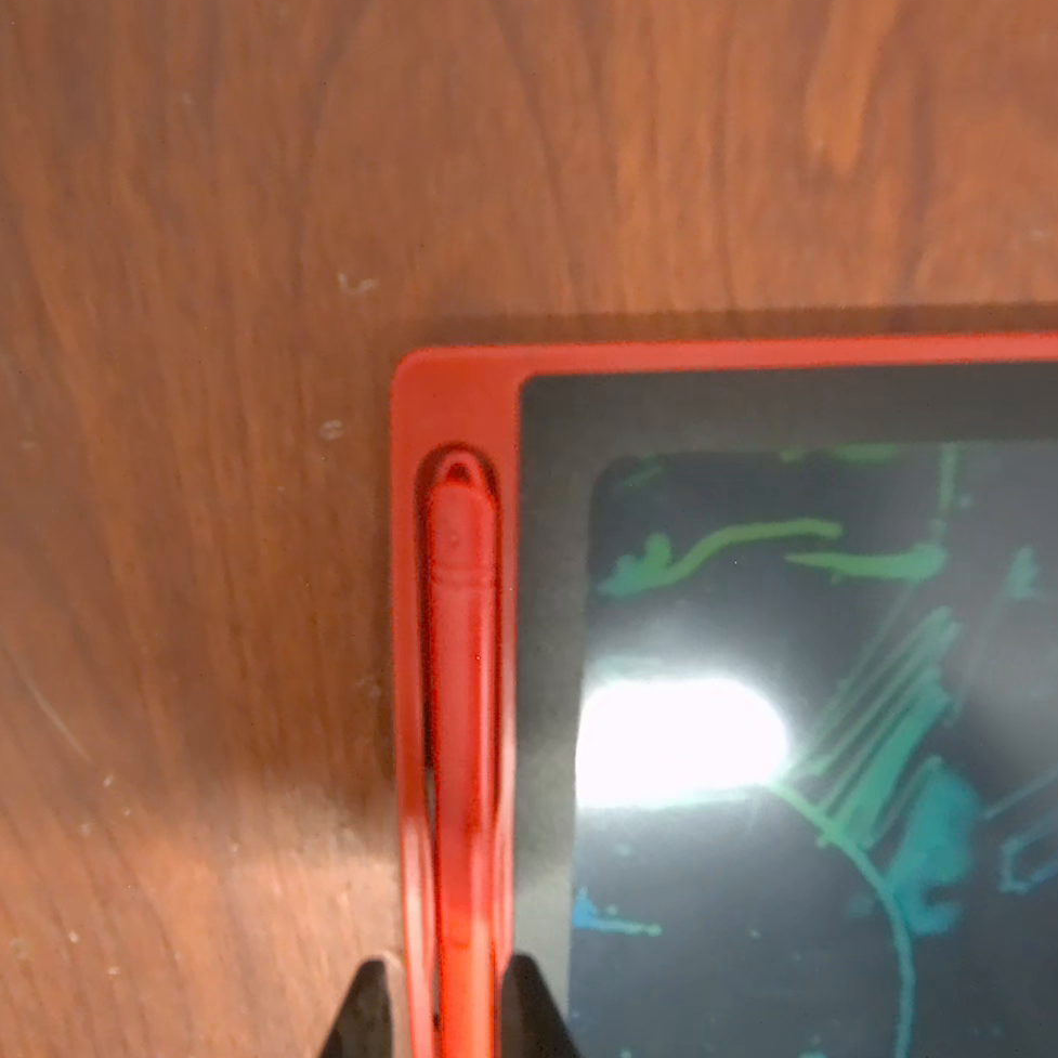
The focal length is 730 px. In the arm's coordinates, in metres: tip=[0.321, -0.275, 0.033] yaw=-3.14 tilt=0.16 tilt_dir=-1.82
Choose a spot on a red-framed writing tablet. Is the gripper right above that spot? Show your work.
Red-framed writing tablet: pixel (547, 683)
Spot straight below the gripper: (452, 936)
Gap right in the picture ≈ 0.013 m
Gap up in the picture ≈ 0.033 m
Picture right, in the arm's axes = (cos(yaw), sin(yaw)) = (cos(-3.14), sin(-3.14)) = (-1.000, -0.002)
Picture up, in the arm's axes = (-sin(yaw), cos(yaw)) = (0.002, -1.000)
Move = gap right × picture right + gap up × picture up = 0.013 × (-1.000, -0.002) + 0.033 × (0.002, -1.000) = (-0.013, -0.033) m
Target = tip + move = (0.321, -0.275) + (-0.013, -0.033) = (0.308, -0.308) m
Length of the move = √((-0.013)² + (-0.033)²) = 0.035 m
Lined up (within 0.02 m)? 0.035 ≥ 0.02, so no
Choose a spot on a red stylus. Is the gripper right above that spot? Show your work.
Red stylus: pixel (464, 797)
Spot straight below the gripper: (452, 936)
Gap right in the picture ≈ 0.002 m
Gap up in the picture ≈ 0.020 m
Picture right, in the arm's axes = (cos(yaw), sin(yaw)) = (cos(-3.14), sin(-3.14)) = (-1.000, -0.002)
Picture up, in the arm's axes = (-sin(yaw), cos(yaw)) = (0.002, -1.000)
Move = gap right × picture right + gap up × picture up = 0.002 × (-1.000, -0.002) + 0.020 × (0.002, -1.000) = (-0.002, -0.020) m
Target = tip + move = (0.321, -0.275) + (-0.002, -0.020) = (0.319, -0.295) m
Length of the move = √((-0.002)² + (-0.020)²) = 0.02010 m
Lined up (within 0.02 m)? 0.02010 ≥ 0.02, so no
